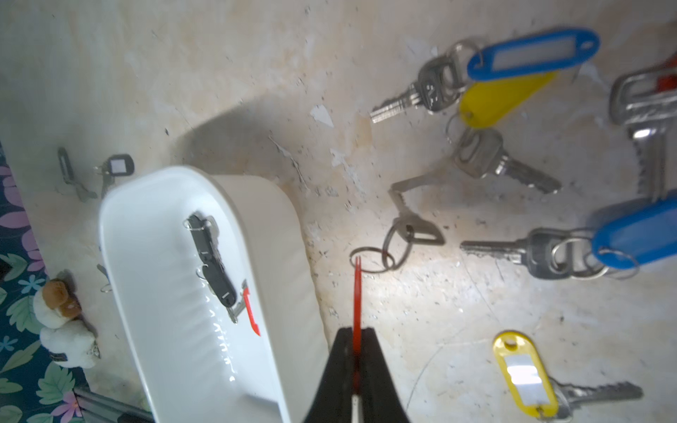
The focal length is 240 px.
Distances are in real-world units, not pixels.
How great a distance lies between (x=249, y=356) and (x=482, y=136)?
0.274 meters

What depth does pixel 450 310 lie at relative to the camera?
15.2 centimetres

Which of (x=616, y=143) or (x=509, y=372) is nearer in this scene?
(x=616, y=143)

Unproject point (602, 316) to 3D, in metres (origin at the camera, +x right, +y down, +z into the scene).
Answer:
(0.132, 0.052, 0.121)

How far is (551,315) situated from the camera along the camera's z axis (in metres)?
0.130

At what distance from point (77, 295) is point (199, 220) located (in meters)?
0.392

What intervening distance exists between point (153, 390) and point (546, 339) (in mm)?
290

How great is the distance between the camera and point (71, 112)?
0.302 m

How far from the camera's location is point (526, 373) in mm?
137

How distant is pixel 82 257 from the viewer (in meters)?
0.370

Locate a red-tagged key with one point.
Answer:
[667,83]

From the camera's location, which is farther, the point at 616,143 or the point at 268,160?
the point at 268,160

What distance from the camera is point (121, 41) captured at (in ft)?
0.777

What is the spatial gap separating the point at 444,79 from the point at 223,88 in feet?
0.557

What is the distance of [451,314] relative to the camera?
15.2 centimetres

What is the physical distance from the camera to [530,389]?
5.43 inches

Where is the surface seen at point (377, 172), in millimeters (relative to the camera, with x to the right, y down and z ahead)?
(21, -21, 155)

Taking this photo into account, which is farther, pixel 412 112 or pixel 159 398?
pixel 159 398
